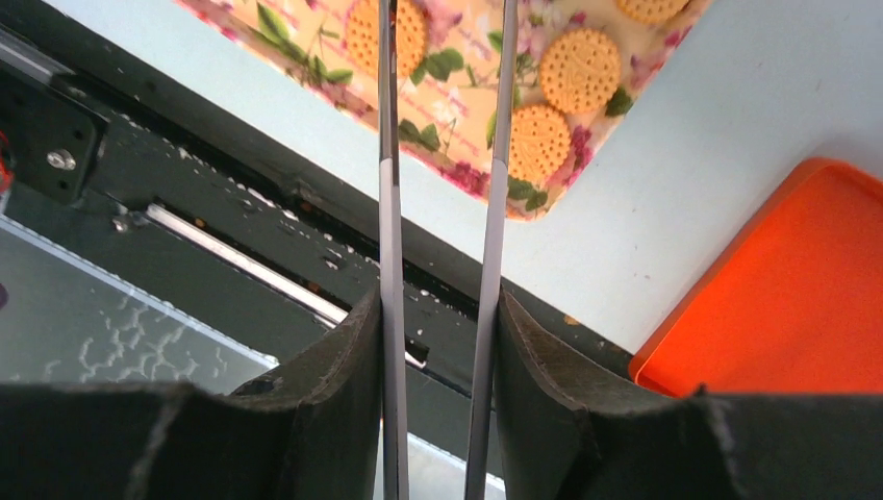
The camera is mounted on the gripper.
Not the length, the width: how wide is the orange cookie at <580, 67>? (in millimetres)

46 mm

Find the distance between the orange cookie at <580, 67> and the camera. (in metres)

0.261 m

